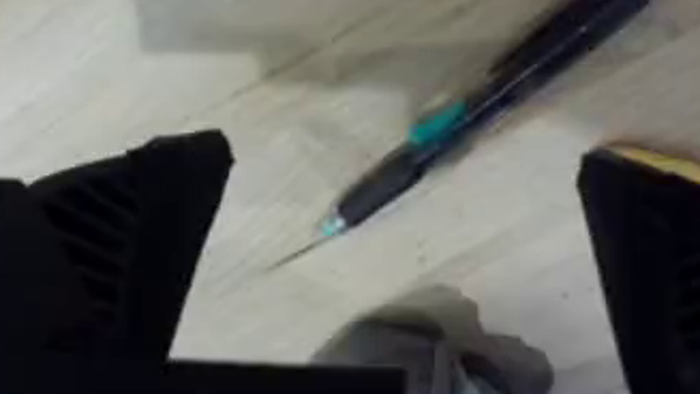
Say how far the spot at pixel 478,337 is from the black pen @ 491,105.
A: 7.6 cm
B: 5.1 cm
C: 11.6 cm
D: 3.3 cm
C

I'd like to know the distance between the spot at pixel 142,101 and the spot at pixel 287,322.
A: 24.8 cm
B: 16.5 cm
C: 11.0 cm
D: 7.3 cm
C

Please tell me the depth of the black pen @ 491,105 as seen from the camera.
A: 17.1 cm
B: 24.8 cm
B

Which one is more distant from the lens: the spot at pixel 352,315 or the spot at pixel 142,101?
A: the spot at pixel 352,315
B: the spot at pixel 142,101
A

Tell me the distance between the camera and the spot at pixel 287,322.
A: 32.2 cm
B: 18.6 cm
A

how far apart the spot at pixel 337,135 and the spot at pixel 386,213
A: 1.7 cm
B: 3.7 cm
B

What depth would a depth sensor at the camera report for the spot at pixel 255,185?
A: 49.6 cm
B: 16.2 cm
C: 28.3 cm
C

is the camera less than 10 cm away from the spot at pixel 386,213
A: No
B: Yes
A

